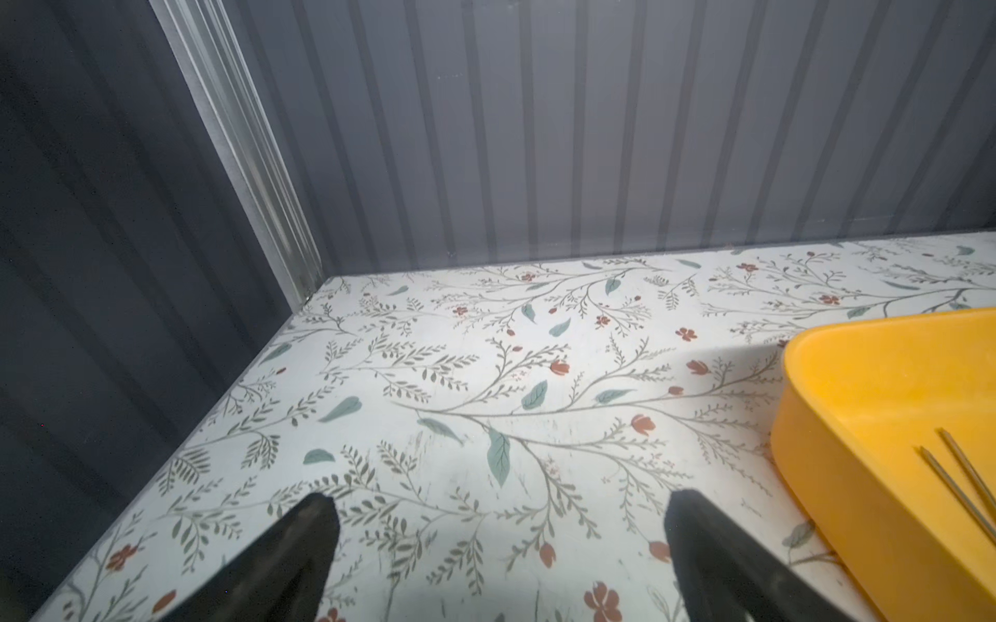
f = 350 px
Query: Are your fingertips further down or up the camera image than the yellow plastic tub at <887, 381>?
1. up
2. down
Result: 2
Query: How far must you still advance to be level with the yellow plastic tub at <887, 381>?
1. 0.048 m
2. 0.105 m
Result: 2
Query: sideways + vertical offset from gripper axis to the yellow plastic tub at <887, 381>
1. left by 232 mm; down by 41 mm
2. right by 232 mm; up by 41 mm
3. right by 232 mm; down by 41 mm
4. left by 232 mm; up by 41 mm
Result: 3
